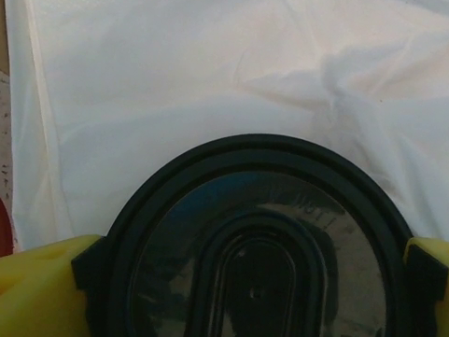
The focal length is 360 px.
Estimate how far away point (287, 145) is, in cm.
9.8
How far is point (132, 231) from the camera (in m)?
0.090
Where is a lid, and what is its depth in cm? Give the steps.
Pixel: (259, 241)
Edge pixels: (104, 240), (407, 240)
Size in pixels = 407 - 104 = 303 px
Physical size ≈ 7.6 cm
Depth = focal length · physical size / size in pixels = 360 · 7.6 / 303 = 9.0 cm
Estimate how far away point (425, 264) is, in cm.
8.1
